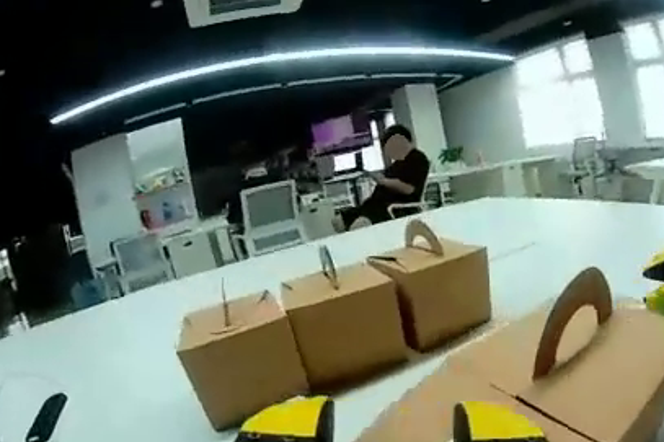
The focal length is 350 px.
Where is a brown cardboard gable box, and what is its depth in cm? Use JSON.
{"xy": [343, 312], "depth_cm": 28.7}
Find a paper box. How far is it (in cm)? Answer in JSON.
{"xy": [441, 276], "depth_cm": 32.4}
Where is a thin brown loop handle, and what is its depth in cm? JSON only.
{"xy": [589, 291], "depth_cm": 14.1}
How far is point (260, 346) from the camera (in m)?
0.254
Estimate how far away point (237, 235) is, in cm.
259.1
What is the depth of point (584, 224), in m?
0.655
